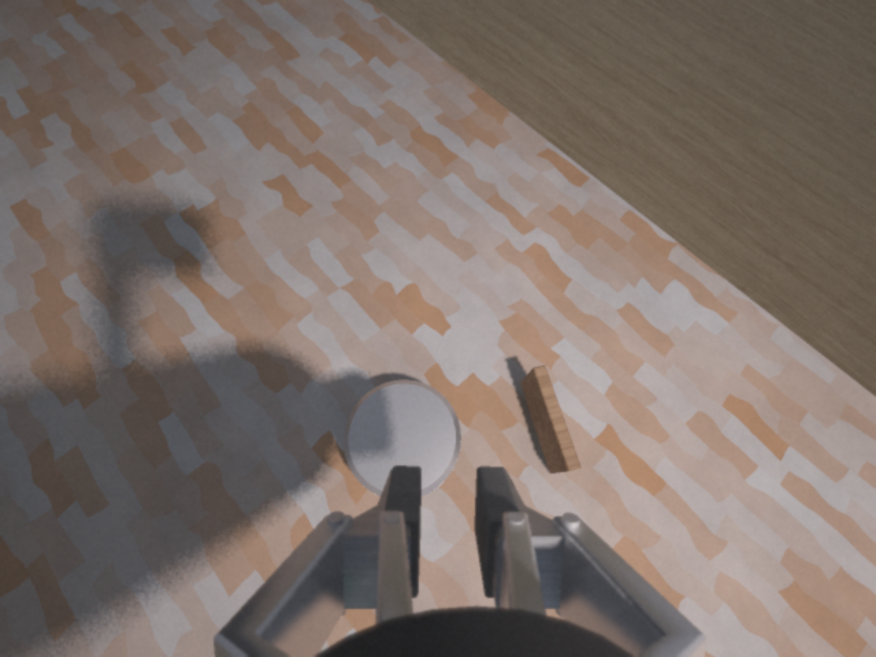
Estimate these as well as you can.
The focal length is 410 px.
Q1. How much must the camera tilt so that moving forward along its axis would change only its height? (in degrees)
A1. 21 deg

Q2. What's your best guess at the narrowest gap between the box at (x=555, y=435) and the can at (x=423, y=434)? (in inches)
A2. 2.4 inches

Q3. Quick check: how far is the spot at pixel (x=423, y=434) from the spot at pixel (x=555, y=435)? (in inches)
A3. 3.7 inches

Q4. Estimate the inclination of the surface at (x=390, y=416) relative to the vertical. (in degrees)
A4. 90 deg

